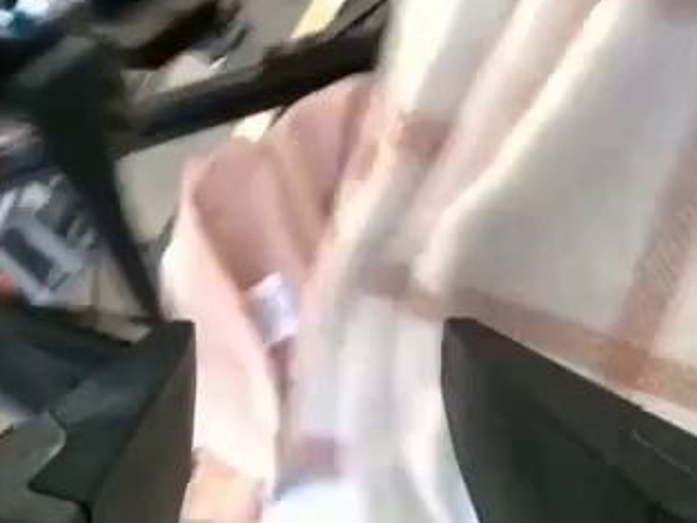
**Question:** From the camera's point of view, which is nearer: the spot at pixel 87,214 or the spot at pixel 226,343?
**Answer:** the spot at pixel 87,214

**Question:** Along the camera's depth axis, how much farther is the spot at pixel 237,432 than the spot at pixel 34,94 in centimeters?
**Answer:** 13.9cm

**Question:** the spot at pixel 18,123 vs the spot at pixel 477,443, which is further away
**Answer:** the spot at pixel 18,123

